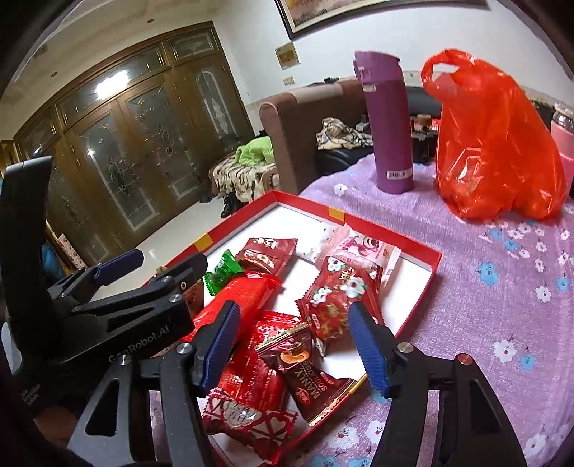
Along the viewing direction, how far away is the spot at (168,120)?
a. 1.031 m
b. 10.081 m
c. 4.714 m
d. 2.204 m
d
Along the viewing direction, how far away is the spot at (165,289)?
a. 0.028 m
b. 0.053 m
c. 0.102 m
c
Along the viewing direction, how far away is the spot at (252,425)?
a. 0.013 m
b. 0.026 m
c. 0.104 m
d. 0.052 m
c
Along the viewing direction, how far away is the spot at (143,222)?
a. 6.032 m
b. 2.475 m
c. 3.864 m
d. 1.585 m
b
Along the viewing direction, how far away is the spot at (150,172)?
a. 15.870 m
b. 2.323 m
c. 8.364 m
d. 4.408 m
b
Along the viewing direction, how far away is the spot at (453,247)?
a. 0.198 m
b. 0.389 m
a
